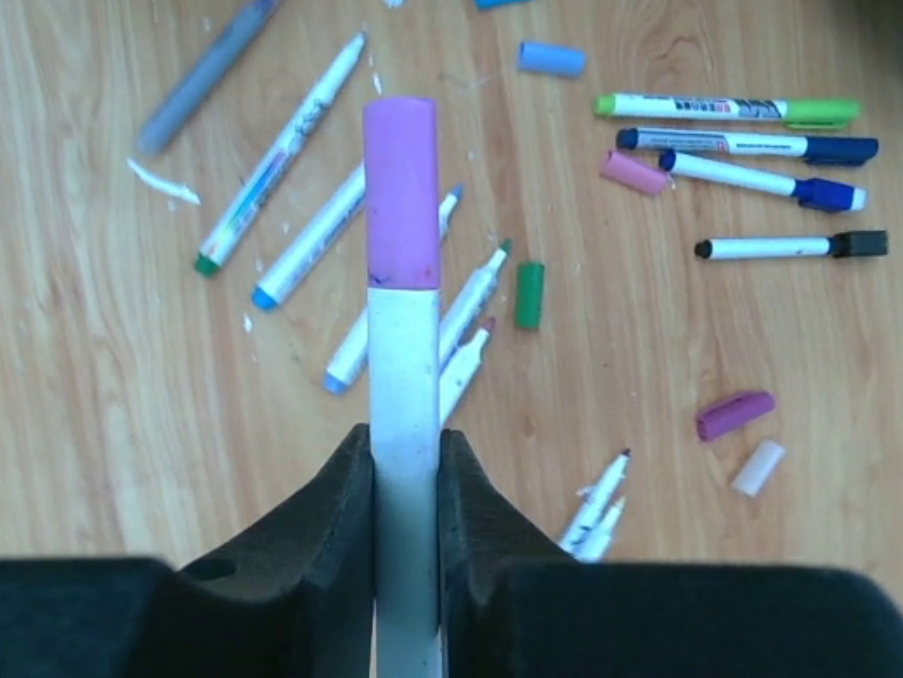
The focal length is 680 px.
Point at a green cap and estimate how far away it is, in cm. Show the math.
Position in the image: (532, 274)
Edges: (527, 328), (531, 262)
Apparent span = √((531 − 527)² + (328 − 262)²) = 66 px
True span ≈ 3.1 cm
Depth = focal length × true span ÷ apparent span = 680 × 3.1 ÷ 66 = 31.9 cm
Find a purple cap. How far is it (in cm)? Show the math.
Position in the image: (401, 123)
Edges: (398, 97), (404, 288)
Apparent span = √((404 − 398)² + (288 − 97)²) = 191 px
True span ≈ 3.0 cm
Depth = focal length × true span ÷ apparent span = 680 × 3.0 ÷ 191 = 10.7 cm
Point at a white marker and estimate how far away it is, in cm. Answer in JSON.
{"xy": [338, 210], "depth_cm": 30.1}
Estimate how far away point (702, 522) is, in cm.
34.8
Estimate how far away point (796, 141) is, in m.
0.339
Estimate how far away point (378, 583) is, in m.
0.120
